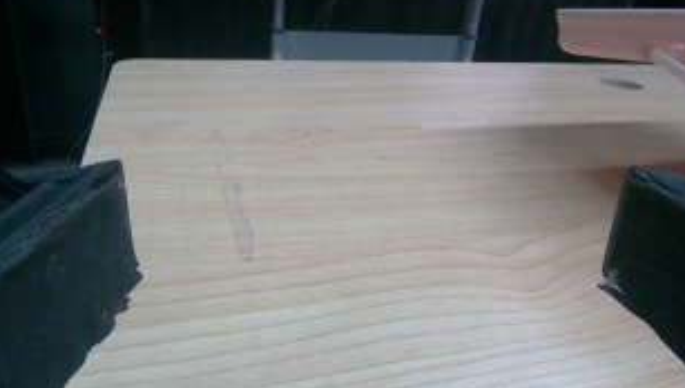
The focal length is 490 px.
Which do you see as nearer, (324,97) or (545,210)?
(545,210)

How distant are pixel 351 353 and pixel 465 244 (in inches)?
4.43

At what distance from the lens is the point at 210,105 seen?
457mm

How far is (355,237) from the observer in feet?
0.967

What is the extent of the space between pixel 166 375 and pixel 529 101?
478mm

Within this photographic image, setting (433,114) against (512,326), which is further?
(433,114)

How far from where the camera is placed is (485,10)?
1424 millimetres

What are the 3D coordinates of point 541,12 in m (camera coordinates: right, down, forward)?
(0.607, -0.558, 1.471)

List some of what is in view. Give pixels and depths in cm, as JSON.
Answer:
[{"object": "pink box", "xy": [683, 32], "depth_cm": 34.9}]

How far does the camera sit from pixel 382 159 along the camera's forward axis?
388 millimetres

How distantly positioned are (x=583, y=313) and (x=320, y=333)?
136 millimetres

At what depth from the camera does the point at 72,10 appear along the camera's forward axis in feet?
3.845

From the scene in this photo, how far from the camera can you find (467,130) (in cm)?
45.5

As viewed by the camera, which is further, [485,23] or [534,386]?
[485,23]

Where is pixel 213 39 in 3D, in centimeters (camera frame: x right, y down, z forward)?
(-34.5, -41.3, 125.4)

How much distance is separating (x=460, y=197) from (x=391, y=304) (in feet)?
0.414

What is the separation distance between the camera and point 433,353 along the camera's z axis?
8.81 inches

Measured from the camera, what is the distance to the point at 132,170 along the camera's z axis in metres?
0.339
